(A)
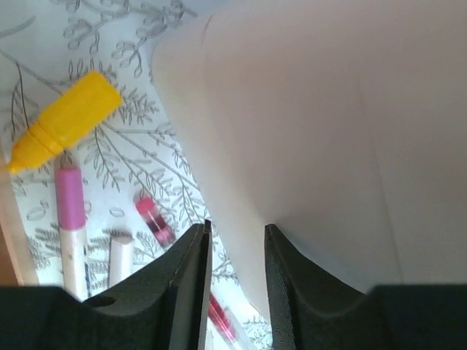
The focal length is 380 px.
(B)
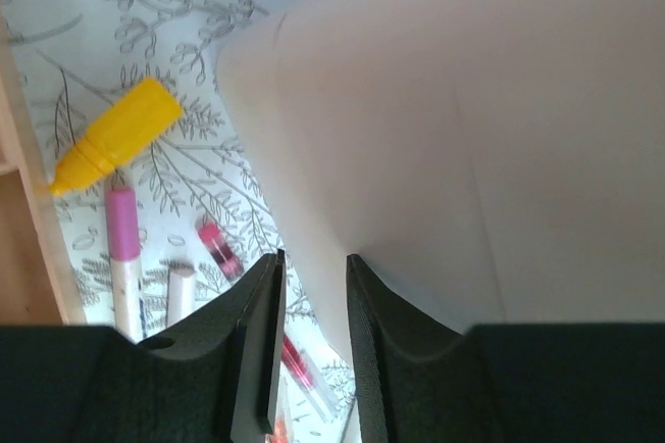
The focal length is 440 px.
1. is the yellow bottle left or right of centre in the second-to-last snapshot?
left
